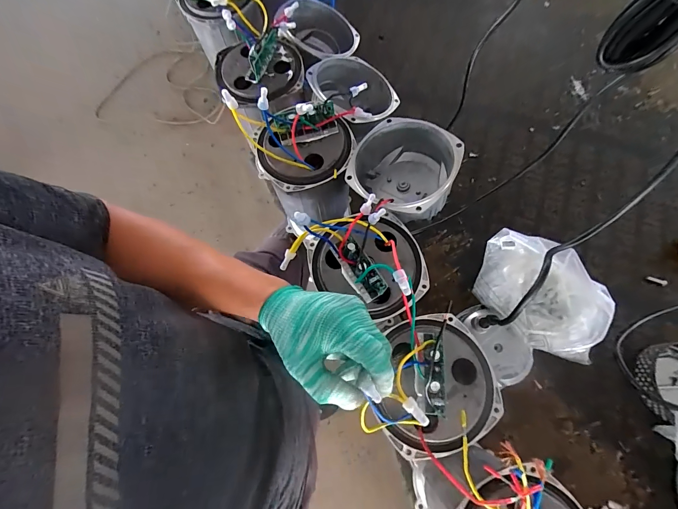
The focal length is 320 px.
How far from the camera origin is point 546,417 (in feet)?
1.745

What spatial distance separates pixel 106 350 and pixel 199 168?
1573 mm

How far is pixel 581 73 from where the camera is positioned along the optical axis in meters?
0.751

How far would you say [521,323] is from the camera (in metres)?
0.488

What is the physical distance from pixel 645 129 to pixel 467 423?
0.764 meters

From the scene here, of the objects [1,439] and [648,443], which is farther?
[648,443]

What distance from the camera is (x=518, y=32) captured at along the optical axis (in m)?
0.793

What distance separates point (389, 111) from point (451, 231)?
265 millimetres

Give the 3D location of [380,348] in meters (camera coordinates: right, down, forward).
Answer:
(0.034, 0.078, 0.269)

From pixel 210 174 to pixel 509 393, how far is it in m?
1.542

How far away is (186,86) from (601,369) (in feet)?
7.654

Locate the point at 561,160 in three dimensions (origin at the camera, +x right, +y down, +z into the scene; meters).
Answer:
(0.477, -0.201, 0.689)

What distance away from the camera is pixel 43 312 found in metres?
0.194

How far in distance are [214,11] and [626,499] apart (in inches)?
39.91

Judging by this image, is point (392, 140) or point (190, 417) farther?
point (392, 140)

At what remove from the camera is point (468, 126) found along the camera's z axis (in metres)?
0.704

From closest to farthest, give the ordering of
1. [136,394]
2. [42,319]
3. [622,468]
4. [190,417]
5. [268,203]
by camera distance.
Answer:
1. [42,319]
2. [136,394]
3. [190,417]
4. [622,468]
5. [268,203]

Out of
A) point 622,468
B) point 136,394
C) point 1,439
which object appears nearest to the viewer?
point 1,439

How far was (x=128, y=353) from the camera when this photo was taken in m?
0.228

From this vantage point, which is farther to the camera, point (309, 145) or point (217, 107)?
point (217, 107)

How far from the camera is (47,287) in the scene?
0.682 ft

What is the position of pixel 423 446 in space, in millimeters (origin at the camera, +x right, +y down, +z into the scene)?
(84, 192, 323)

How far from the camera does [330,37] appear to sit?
0.622 m
